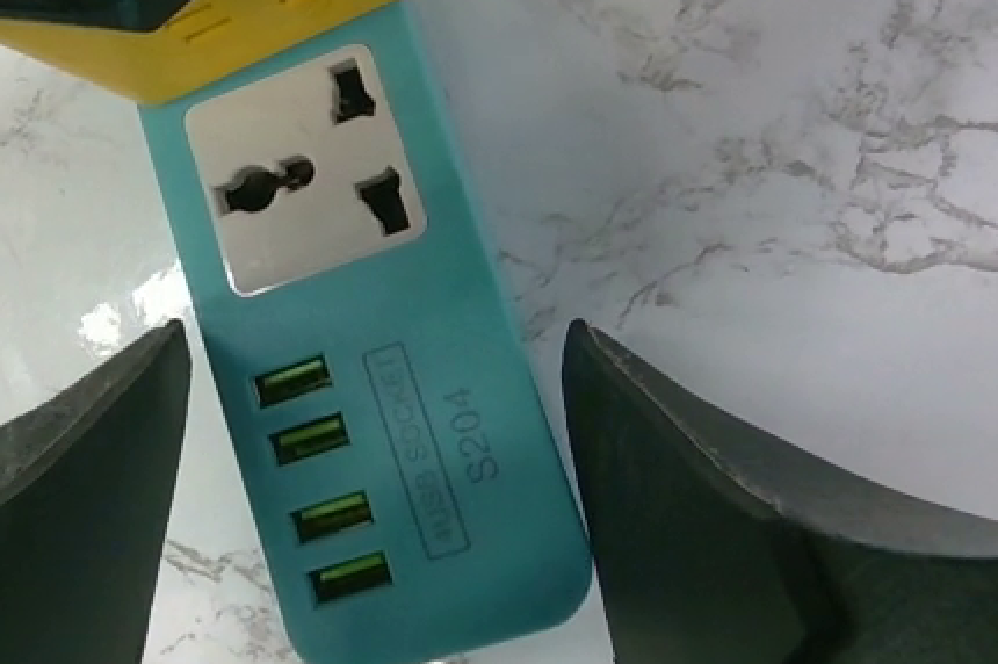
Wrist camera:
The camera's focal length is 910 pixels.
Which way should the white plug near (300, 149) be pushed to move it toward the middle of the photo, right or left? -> right
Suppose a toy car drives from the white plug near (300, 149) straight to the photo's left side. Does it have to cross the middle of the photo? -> no
